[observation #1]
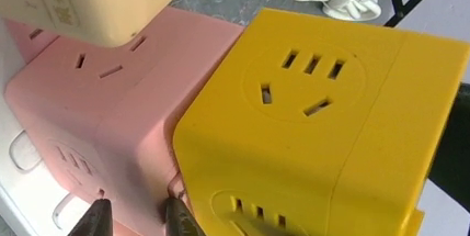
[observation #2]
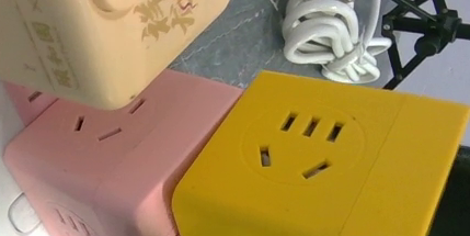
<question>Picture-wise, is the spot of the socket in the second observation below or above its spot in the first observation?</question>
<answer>below</answer>
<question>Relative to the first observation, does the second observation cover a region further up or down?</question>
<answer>up</answer>
